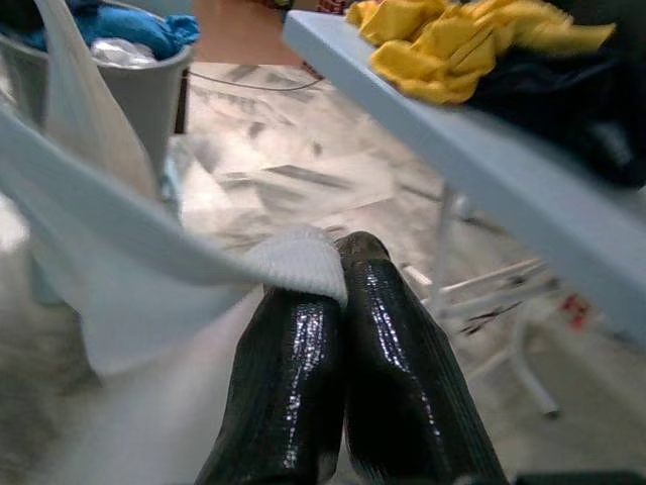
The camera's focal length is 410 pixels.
more distant of pixel x=545, y=151 / pixel x=531, y=194 - Pixel x=545, y=151.
more distant of pixel x=385, y=326 / pixel x=460, y=39 - Pixel x=460, y=39.
more distant of pixel x=600, y=178 / pixel x=446, y=231 - Pixel x=446, y=231.
depth reading for pixel x=293, y=315 - 0.062 meters.
pixel x=600, y=178 / pixel x=545, y=151 distance - 0.066 meters.
